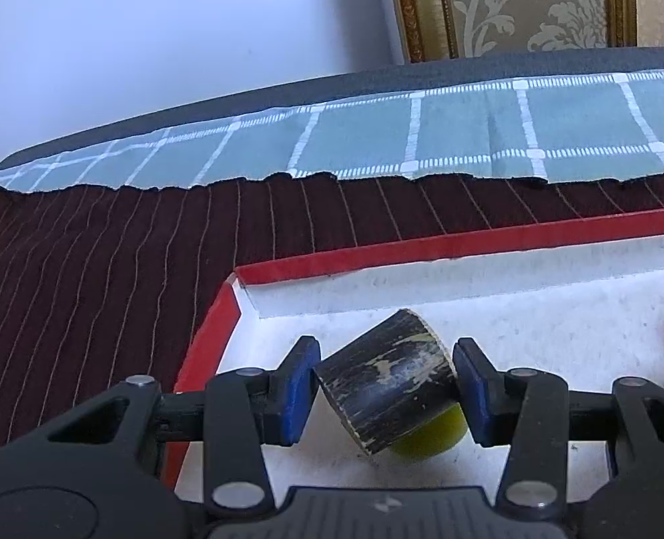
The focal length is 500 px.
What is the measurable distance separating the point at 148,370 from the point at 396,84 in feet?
1.129

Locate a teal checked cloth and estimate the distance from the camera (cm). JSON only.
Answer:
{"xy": [457, 131], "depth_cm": 36.3}

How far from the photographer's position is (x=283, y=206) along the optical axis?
0.333 meters

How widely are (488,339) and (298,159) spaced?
0.232 meters

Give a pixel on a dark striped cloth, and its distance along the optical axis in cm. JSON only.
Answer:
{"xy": [90, 264], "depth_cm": 34.4}

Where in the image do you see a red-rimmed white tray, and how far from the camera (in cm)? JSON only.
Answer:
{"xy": [525, 241], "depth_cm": 21.1}

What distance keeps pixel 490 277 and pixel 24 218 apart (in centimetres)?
44.8

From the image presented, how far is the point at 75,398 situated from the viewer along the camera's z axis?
250 mm

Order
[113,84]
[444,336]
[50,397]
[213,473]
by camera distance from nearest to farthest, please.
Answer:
[213,473]
[444,336]
[50,397]
[113,84]

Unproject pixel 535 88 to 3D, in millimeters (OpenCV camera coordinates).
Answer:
(170, -152, 376)

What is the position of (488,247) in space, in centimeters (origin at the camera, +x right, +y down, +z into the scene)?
(6.9, -0.9, 21.4)

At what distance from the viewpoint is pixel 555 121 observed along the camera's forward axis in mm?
340

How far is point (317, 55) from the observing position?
76.4cm

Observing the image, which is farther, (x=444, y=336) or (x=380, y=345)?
(x=444, y=336)

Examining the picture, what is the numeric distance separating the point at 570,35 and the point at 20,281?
0.811m

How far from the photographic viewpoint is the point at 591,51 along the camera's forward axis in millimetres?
407

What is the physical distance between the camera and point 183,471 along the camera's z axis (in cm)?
17.6

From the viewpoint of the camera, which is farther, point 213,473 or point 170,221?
point 170,221

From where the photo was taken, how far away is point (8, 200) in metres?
0.467

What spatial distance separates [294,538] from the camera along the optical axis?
0.182 ft
